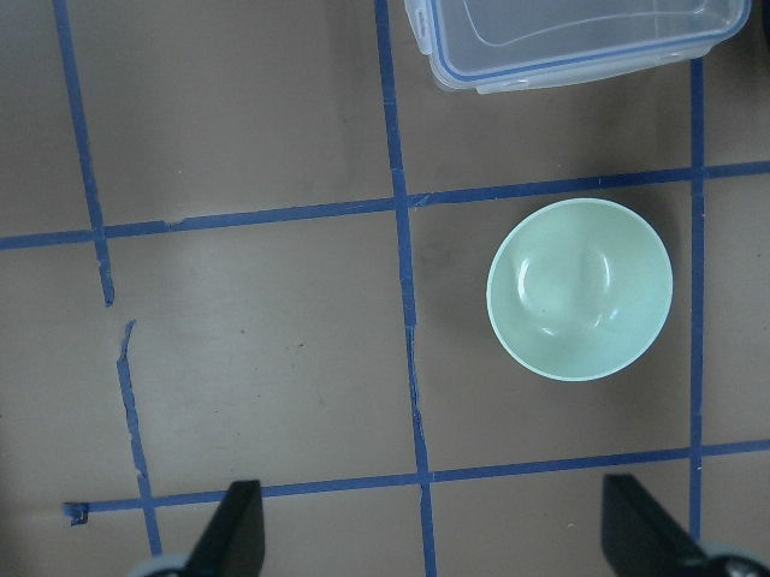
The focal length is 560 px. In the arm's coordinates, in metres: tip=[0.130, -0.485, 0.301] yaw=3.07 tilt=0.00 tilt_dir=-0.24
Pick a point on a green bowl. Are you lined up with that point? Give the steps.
Green bowl: pixel (581, 279)
Where the gripper would land: (403, 316)
Offset right in the image ≈ 0.146 m
Offset up in the image ≈ 0.029 m
Image right, in the arm's axes = (cos(yaw), sin(yaw)) = (cos(3.07), sin(3.07)) = (-0.997, 0.072)
Image up, in the arm's axes = (-sin(yaw), cos(yaw)) = (-0.072, -0.997)
Move = offset right * image right + offset up * image up = 0.146 * (-0.997, 0.072) + 0.029 * (-0.072, -0.997) = (-0.148, -0.018) m
Target = tip + move = (0.130, -0.485) + (-0.148, -0.018) = (-0.018, -0.503) m
Distance to move = sqrt((-0.148)^2 + (-0.018)^2) = 0.149 m
Lined up (within 0.02 m)? 0.149 >= 0.02, so no
